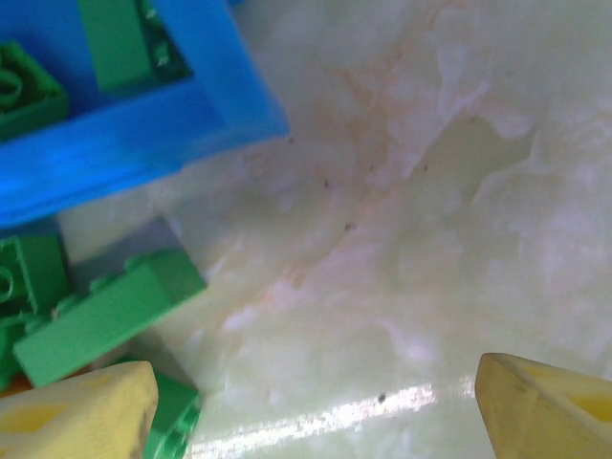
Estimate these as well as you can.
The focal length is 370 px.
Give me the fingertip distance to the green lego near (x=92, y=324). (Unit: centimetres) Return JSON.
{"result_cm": 8.7}

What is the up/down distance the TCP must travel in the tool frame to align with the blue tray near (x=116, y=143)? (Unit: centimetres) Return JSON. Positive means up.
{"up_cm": 5.1}

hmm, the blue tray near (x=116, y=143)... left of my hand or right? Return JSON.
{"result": "left"}

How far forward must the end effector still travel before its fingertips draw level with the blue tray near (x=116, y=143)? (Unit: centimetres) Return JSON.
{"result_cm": 3.3}

